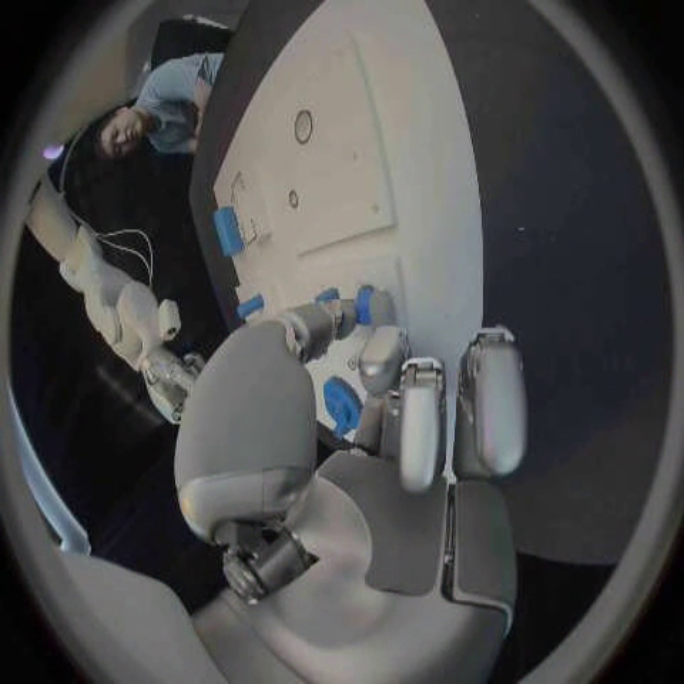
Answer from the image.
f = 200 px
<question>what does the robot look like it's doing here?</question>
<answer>it seems to be handling blue parts on a white board.</answer>
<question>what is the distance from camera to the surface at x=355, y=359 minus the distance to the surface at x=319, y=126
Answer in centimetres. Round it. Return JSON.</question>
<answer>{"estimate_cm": 8}</answer>
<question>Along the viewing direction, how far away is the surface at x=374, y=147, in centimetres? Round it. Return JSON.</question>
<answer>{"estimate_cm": 10}</answer>
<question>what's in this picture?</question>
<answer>a fisheye view past a big grey robot hand toward a white board with blue parts on it, with another robot arm and a person in a light blue shirt off to the left.</answer>
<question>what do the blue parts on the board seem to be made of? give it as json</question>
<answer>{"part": "blue parts", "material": "plastic"}</answer>
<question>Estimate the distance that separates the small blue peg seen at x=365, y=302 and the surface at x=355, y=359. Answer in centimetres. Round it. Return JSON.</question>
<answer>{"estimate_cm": 7}</answer>
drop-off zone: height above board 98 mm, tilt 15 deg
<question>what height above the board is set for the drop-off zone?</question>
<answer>98 mm</answer>
